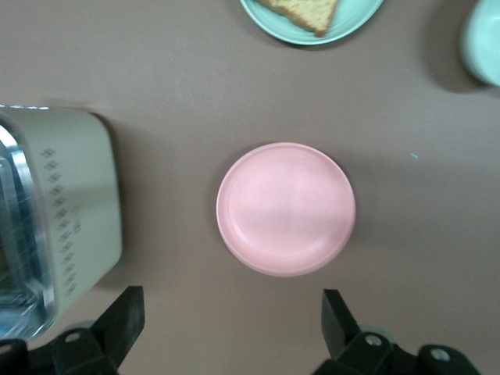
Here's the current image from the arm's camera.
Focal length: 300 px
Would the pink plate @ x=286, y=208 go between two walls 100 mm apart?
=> no
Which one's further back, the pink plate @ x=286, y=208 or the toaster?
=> That's the pink plate.
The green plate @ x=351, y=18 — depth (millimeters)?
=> About 388 mm from the camera.
